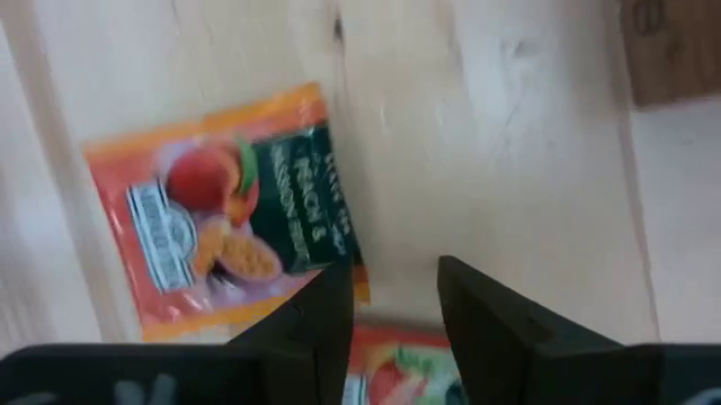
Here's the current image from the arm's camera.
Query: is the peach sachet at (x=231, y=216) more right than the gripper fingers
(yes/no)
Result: no
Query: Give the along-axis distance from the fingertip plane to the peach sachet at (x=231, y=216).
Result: 0.3in from the fingertips.
